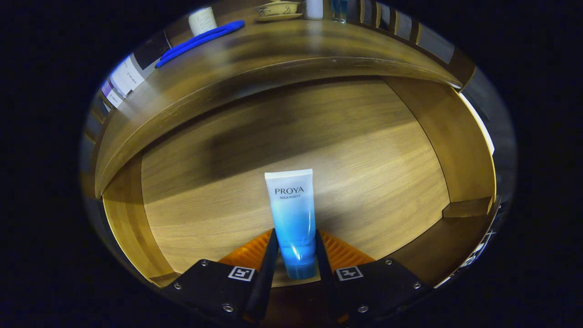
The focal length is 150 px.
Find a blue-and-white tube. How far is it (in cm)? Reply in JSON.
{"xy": [291, 214], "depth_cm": 11.7}
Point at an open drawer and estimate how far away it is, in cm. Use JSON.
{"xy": [364, 150], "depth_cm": 15.6}
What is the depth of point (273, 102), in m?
0.168
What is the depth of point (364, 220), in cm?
14.3
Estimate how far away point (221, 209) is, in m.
0.146
